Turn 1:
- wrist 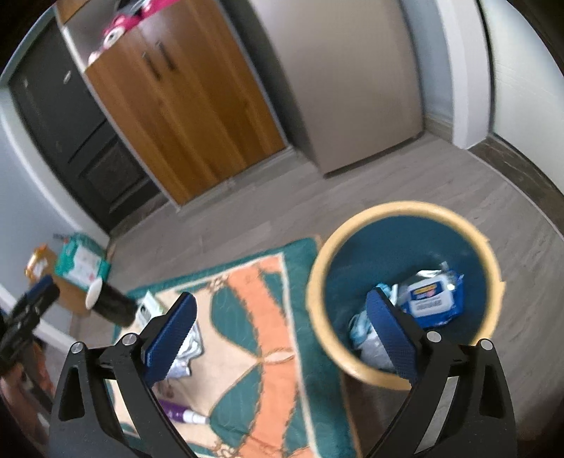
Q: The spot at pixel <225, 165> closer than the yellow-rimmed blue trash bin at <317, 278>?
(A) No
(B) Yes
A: A
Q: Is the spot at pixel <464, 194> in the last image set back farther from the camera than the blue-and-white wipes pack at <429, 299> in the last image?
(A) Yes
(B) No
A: A
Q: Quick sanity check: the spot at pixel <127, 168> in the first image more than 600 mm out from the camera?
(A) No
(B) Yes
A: B
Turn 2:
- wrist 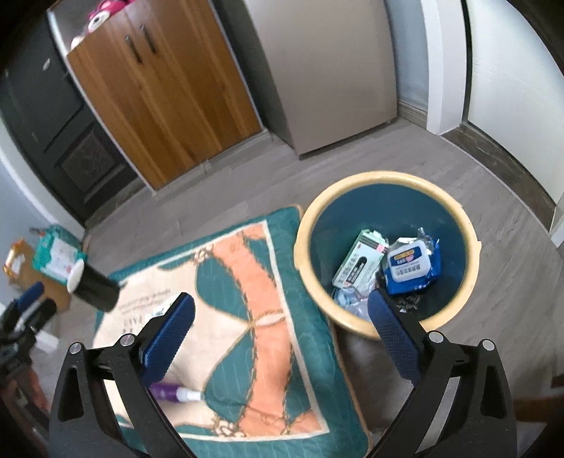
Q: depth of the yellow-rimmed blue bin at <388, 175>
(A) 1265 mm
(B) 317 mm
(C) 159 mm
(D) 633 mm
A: B
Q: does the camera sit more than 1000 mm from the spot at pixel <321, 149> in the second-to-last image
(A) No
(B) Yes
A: A
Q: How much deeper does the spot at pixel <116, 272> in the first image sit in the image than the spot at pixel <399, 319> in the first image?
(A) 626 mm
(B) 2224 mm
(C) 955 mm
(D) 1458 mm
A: C
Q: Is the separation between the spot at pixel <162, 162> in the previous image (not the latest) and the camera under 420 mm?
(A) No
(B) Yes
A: A
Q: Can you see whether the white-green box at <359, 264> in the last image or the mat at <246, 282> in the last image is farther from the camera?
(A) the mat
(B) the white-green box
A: B
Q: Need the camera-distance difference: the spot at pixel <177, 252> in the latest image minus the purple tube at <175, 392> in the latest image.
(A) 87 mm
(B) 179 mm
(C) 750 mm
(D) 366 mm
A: B
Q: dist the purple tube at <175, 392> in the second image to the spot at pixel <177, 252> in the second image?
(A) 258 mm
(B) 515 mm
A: A
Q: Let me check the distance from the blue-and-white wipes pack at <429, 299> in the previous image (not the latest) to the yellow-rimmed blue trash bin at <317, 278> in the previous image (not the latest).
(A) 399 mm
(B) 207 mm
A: B
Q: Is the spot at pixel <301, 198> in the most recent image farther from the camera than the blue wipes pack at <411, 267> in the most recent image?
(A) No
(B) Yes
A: B
